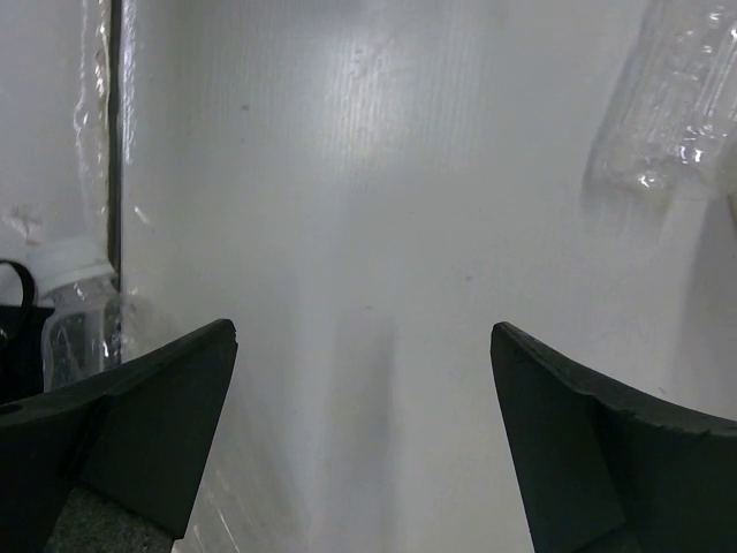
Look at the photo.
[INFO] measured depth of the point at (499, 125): 26.1 cm
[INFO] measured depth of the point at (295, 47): 23.8 cm
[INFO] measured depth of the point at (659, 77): 27.1 cm
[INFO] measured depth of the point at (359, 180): 25.3 cm
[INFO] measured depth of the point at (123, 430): 8.6 cm
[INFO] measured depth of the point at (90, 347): 23.9 cm
